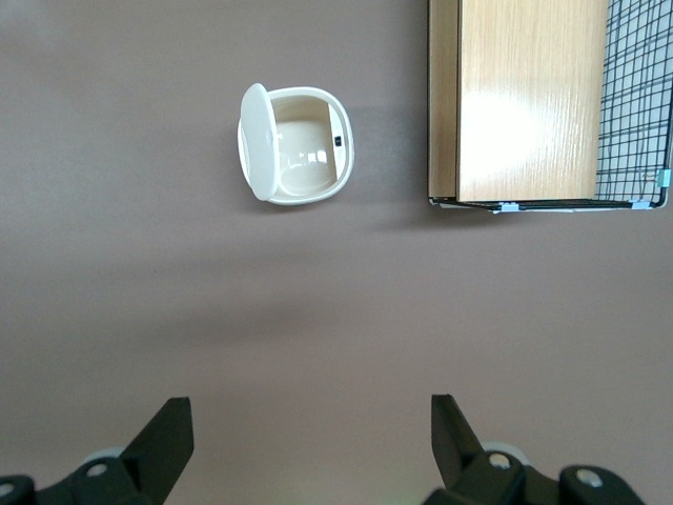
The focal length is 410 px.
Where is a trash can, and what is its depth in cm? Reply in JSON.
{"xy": [298, 144], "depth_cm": 59.0}
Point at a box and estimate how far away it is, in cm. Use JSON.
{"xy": [531, 100], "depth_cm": 43.4}
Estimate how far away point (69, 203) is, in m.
0.603
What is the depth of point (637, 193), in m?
0.389
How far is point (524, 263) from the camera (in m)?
0.627
